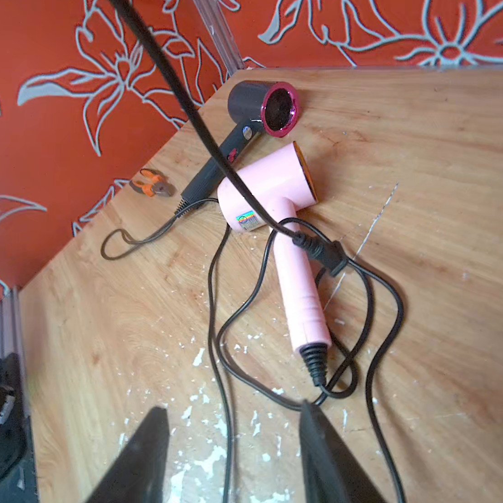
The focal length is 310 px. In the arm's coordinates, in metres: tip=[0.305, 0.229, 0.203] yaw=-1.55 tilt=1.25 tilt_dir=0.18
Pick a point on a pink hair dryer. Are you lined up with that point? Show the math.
Pink hair dryer: at (262, 186)
Where the gripper would land if lowered vertically: (351, 495)
Error right in the image ≈ -0.022 m
Error up in the image ≈ 0.267 m
Image right, in the arm's axes = (cos(yaw), sin(yaw)) = (cos(-1.55), sin(-1.55)) = (0.021, -1.000)
Image up, in the arm's axes = (-sin(yaw), cos(yaw)) = (1.000, 0.021)
Move = error right * image right + error up * image up = -0.022 * (0.021, -1.000) + 0.267 * (1.000, 0.021) = (0.267, 0.028) m
New position = tip + move = (0.305, 0.229) + (0.267, 0.028) = (0.572, 0.257) m
Distance to move = sqrt(0.267^2 + 0.028^2) = 0.268 m
Lined up (within 0.02 m)? 0.268 >= 0.02, so no
